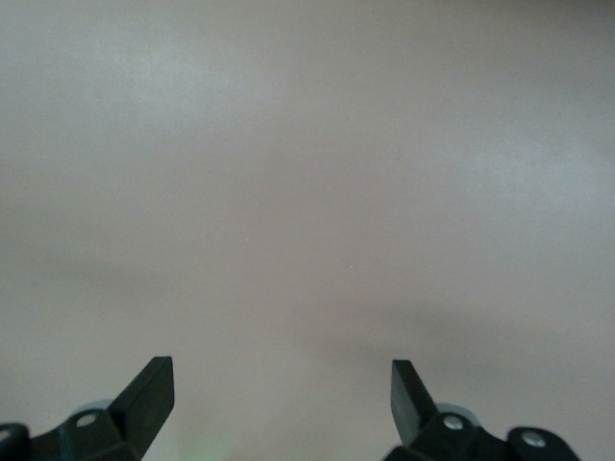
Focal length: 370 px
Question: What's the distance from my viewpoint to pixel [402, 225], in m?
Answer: Estimated at 0.540 metres.

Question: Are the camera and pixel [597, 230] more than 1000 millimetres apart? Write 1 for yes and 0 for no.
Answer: 0

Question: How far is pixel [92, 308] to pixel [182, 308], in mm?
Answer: About 138 millimetres apart.

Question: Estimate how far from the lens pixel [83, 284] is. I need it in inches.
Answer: Depth: 21.9 inches.

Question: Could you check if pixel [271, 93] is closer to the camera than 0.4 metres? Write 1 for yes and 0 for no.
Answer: 0

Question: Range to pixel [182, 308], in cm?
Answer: It's roughly 56.1 centimetres from the lens.

